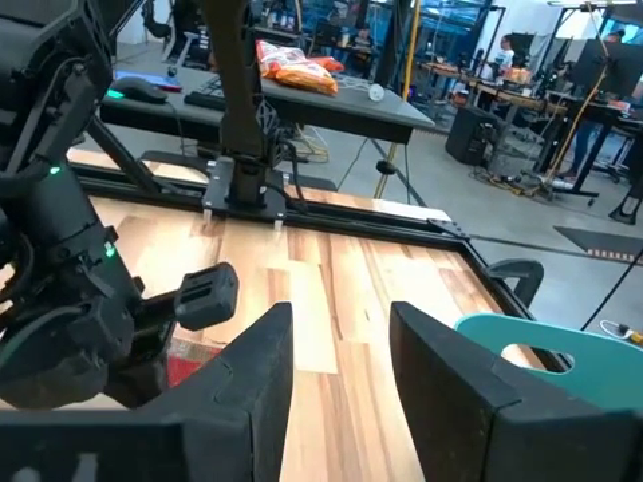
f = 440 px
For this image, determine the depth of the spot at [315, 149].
~137.3 in

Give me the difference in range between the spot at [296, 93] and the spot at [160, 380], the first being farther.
~25.9 in

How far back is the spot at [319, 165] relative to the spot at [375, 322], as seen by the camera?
~112.5 in

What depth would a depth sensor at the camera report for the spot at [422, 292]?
~23.7 in

